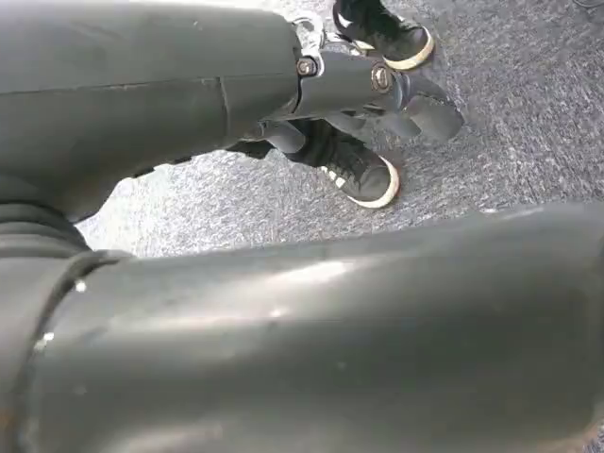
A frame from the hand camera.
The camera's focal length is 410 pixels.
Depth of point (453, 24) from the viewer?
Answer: Its depth is about 65.4 cm.
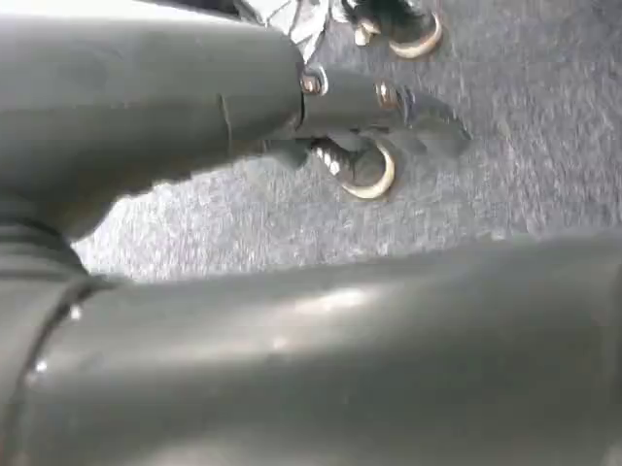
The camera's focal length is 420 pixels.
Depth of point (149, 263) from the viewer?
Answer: Its depth is about 94.5 cm.
